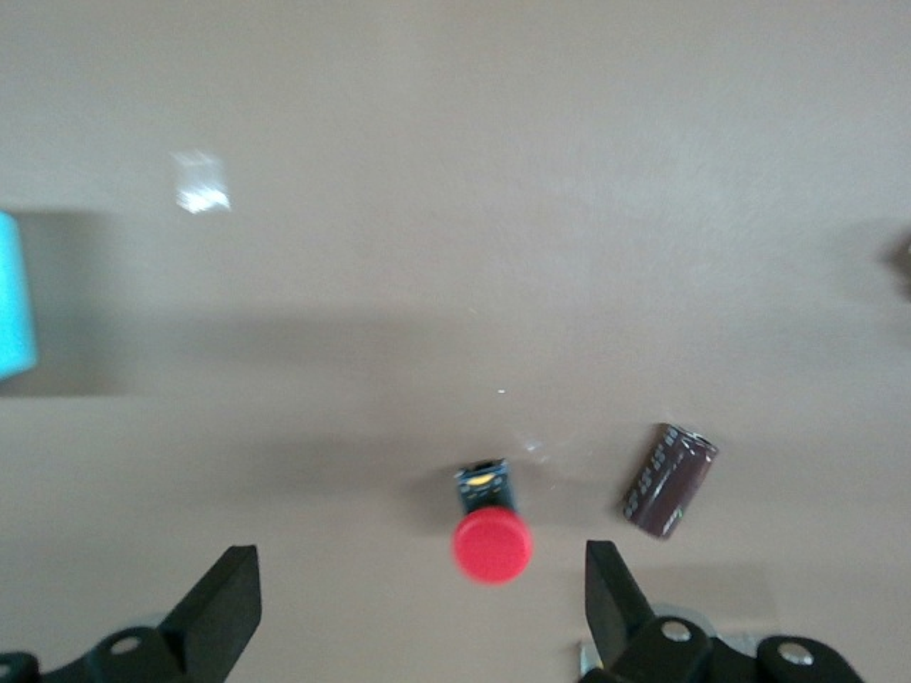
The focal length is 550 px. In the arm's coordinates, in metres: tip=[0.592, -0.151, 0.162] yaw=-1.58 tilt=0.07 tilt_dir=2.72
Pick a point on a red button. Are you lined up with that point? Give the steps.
Red button: at (491, 541)
Where the gripper would land: (451, 407)
Offset right in the image ≈ 0.021 m
Offset up in the image ≈ -0.048 m
Image right, in the arm's axes = (cos(yaw), sin(yaw)) = (cos(-1.58), sin(-1.58)) = (-0.009, -1.000)
Image up, in the arm's axes = (-sin(yaw), cos(yaw)) = (1.000, -0.009)
Move = offset right * image right + offset up * image up = 0.021 * (-0.009, -1.000) + (-0.048) * (1.000, -0.009) = (-0.048, -0.021) m
Goal = tip + move = (0.592, -0.151) + (-0.048, -0.021) = (0.544, -0.172) m
Length of the move = sqrt((-0.048)^2 + (-0.021)^2) = 0.052 m
Lined up (within 0.02 m)? 0.052 >= 0.02, so no
